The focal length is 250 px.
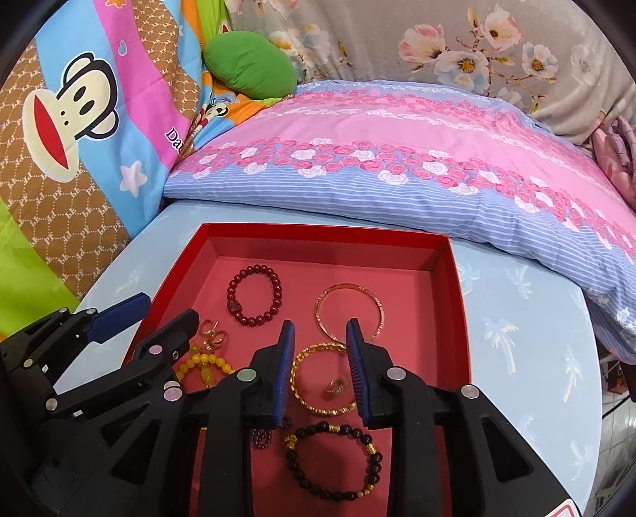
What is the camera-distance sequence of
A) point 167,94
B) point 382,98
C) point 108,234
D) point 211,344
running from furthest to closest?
1. point 382,98
2. point 167,94
3. point 108,234
4. point 211,344

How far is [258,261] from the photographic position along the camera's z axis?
0.831 ft

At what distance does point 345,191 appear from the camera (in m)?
0.270

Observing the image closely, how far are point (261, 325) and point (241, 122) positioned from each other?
1.802ft

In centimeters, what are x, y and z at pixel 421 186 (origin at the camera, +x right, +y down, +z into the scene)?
(12.2, -9.6, 26.4)

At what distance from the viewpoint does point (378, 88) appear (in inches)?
26.18

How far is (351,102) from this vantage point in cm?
55.8

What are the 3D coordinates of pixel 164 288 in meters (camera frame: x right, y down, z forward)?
(-0.137, 0.018, 0.187)

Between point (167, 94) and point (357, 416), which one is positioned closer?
point (357, 416)

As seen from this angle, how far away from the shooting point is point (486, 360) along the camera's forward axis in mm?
157

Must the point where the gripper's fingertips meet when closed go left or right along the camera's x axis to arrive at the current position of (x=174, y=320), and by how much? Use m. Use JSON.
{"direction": "left", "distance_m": 0.081}

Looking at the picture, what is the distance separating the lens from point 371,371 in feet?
0.271

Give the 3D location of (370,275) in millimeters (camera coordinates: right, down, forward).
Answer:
(48, 8, 226)

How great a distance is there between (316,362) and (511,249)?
9.47 inches

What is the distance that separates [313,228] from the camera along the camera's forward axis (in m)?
0.213

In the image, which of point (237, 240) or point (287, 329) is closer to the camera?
point (287, 329)

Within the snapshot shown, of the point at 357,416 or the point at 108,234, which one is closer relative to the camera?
the point at 357,416

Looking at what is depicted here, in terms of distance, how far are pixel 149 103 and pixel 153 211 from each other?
8.64 inches

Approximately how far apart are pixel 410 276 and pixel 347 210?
10.4cm

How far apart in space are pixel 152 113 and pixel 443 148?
530 millimetres

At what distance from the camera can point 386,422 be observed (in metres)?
0.065

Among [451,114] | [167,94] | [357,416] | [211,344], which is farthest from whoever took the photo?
[451,114]

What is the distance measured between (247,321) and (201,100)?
1.878 ft

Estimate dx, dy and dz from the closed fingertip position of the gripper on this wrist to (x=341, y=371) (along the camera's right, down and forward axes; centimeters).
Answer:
(1.5, 4.1, 4.3)

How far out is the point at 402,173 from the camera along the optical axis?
0.944 ft

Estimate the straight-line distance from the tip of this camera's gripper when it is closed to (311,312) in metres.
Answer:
0.080

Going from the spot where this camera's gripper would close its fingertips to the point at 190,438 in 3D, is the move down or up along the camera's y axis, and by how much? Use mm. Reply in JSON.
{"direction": "down", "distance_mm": 19}
